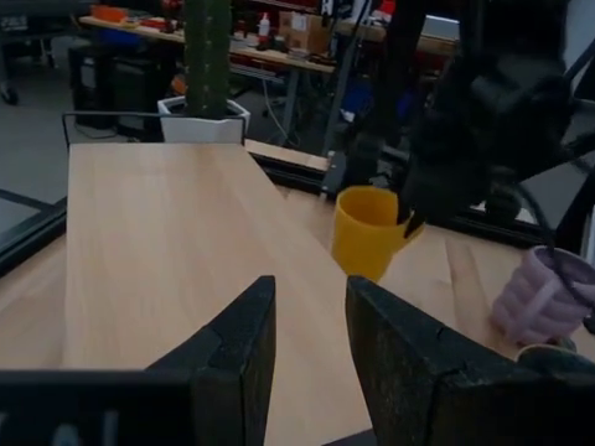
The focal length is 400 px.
[INFO] sensor-to-spot at pixel (127, 321) distance: 22.6 cm
[INFO] the spot at pixel (254, 42) camera range: 302.9 cm
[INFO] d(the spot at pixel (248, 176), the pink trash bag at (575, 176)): Not in frame
[INFO] the orange-yellow mug depth (from camera): 47.3 cm
